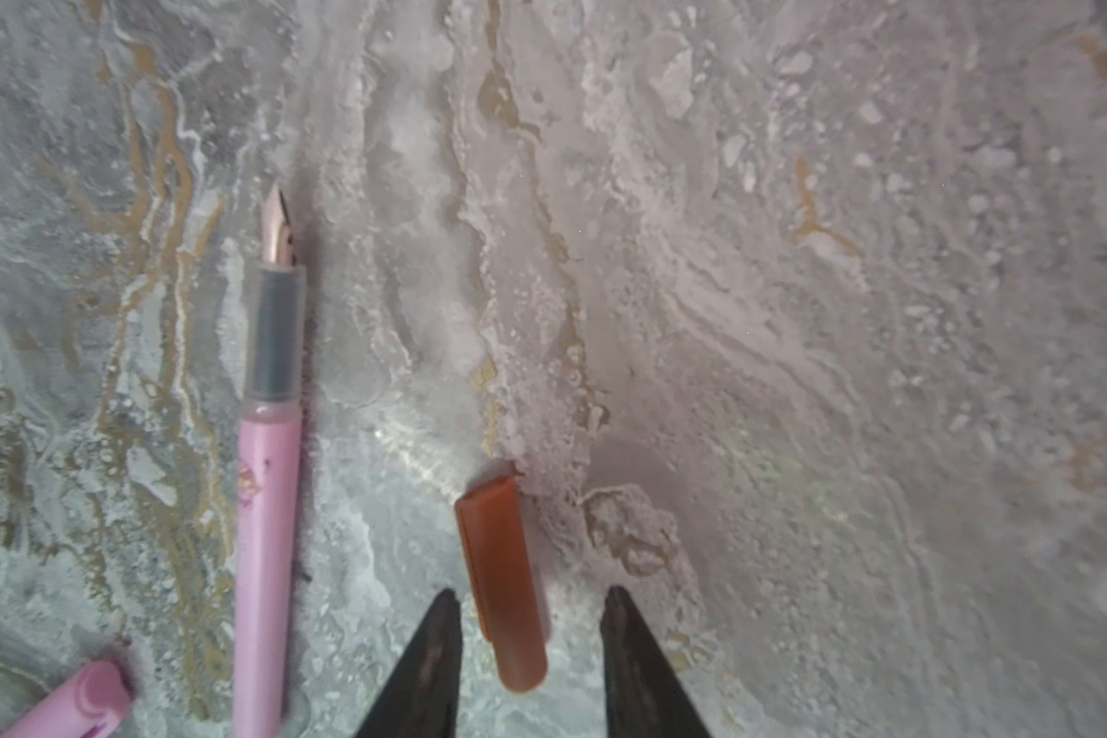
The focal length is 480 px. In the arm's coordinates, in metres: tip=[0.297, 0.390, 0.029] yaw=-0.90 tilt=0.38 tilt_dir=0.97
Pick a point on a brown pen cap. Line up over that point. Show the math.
Brown pen cap: pixel (499, 584)
Spot straight below the gripper: (531, 596)
Offset right in the image ≈ -0.007 m
Offset up in the image ≈ 0.003 m
Image right, in the arm's axes = (cos(yaw), sin(yaw)) = (cos(-0.90), sin(-0.90)) = (0.622, -0.783)
Image up, in the arm's axes = (-sin(yaw), cos(yaw)) = (0.783, 0.622)
Move = offset right * image right + offset up * image up = -0.007 * (0.622, -0.783) + 0.003 * (0.783, 0.622) = (-0.002, 0.007) m
Target = tip + move = (0.297, 0.390) + (-0.002, 0.007) = (0.295, 0.397) m
Length of the move = sqrt((-0.002)^2 + 0.007^2) = 0.007 m
Lined up already (within 0.02 m)? 0.007 < 0.02, so yes
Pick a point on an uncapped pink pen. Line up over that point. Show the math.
Uncapped pink pen: pixel (265, 553)
Spot straight below the gripper: (531, 596)
Offset right in the image ≈ -0.059 m
Offset up in the image ≈ 0.006 m
Image right, in the arm's axes = (cos(yaw), sin(yaw)) = (cos(-0.90), sin(-0.90)) = (0.622, -0.783)
Image up, in the arm's axes = (-sin(yaw), cos(yaw)) = (0.783, 0.622)
Move = offset right * image right + offset up * image up = -0.059 * (0.622, -0.783) + 0.006 * (0.783, 0.622) = (-0.032, 0.050) m
Target = tip + move = (0.297, 0.390) + (-0.032, 0.050) = (0.265, 0.440) m
Length of the move = sqrt((-0.032)^2 + 0.050^2) = 0.059 m
Lined up already (within 0.02 m)? 0.059 >= 0.02, so no
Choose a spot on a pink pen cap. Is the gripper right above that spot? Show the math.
Pink pen cap: pixel (59, 725)
Spot straight below the gripper: (531, 596)
Offset right in the image ≈ -0.116 m
Offset up in the image ≈ -0.040 m
Image right, in the arm's axes = (cos(yaw), sin(yaw)) = (cos(-0.90), sin(-0.90)) = (0.622, -0.783)
Image up, in the arm's axes = (-sin(yaw), cos(yaw)) = (0.783, 0.622)
Move = offset right * image right + offset up * image up = -0.116 * (0.622, -0.783) + (-0.040) * (0.783, 0.622) = (-0.103, 0.066) m
Target = tip + move = (0.297, 0.390) + (-0.103, 0.066) = (0.194, 0.456) m
Length of the move = sqrt((-0.103)^2 + 0.066^2) = 0.122 m
Lined up (within 0.02 m)? 0.122 >= 0.02, so no
